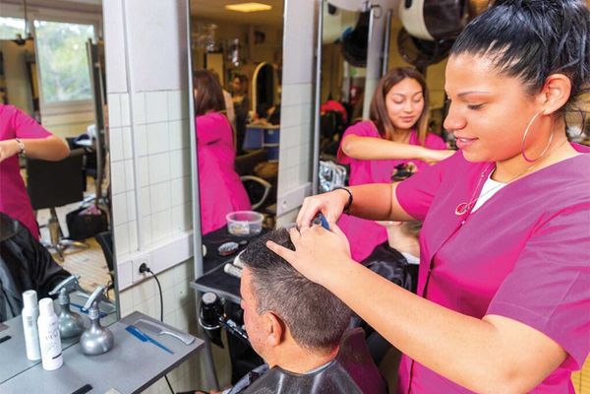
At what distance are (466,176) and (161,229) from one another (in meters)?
1.19

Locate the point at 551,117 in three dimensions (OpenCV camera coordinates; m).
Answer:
(0.44, -0.14, 0.77)

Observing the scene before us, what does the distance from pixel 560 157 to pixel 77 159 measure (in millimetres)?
1310

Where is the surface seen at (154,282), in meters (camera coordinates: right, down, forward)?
(-0.55, 0.34, 1.74)

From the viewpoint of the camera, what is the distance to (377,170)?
216cm

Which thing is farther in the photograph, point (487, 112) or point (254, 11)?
point (254, 11)

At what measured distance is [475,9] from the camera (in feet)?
8.09

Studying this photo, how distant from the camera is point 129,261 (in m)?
1.58

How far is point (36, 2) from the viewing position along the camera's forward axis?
1225mm

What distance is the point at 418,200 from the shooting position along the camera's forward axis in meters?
1.22

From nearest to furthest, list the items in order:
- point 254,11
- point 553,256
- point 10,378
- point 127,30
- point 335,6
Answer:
point 553,256 → point 10,378 → point 127,30 → point 254,11 → point 335,6

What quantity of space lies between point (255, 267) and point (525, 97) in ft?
2.22

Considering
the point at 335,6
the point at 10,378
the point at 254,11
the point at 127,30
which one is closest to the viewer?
the point at 10,378

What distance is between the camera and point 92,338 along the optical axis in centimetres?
130

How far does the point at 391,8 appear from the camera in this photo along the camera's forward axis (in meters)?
3.18

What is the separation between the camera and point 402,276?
1.81m

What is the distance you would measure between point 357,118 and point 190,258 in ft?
5.33

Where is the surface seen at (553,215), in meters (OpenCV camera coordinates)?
(0.43, 0.03, 0.73)

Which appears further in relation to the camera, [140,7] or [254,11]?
[254,11]

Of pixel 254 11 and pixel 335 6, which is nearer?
pixel 254 11

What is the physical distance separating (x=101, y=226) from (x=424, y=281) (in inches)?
41.5

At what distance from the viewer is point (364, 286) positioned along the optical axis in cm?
66

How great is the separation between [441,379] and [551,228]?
440 mm
